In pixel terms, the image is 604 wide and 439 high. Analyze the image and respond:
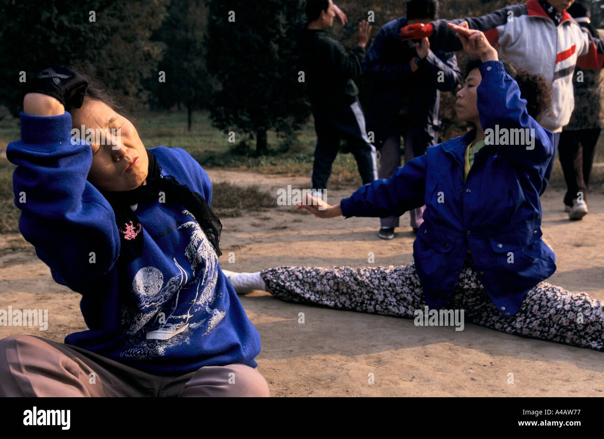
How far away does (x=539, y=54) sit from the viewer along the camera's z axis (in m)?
4.78

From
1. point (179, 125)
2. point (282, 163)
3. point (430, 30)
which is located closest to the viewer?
point (430, 30)

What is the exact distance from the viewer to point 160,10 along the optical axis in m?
14.2

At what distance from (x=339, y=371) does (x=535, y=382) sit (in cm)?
90

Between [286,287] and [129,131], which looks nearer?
[129,131]

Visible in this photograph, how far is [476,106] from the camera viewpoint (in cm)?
328

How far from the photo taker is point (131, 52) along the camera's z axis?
506 inches

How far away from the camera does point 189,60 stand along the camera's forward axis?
19.8 metres

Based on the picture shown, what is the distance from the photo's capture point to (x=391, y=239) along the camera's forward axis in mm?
5699

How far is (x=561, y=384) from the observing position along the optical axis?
277 cm

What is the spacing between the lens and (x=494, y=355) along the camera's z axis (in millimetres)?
3127

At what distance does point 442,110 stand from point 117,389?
10.2 m

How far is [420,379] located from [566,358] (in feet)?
2.65

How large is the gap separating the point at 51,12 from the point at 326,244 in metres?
7.74

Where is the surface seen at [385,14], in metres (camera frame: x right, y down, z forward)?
(1.60, -3.95, 11.77)

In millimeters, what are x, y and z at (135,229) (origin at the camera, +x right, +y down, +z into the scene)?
(-568, 34, 2088)

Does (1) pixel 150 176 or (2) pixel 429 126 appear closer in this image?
(1) pixel 150 176

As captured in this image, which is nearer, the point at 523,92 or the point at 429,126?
the point at 523,92

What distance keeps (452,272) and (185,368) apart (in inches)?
67.8

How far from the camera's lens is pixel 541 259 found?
3.29m

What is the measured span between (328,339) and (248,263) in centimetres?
165

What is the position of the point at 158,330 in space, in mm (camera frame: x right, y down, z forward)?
(-510, 394, 2180)
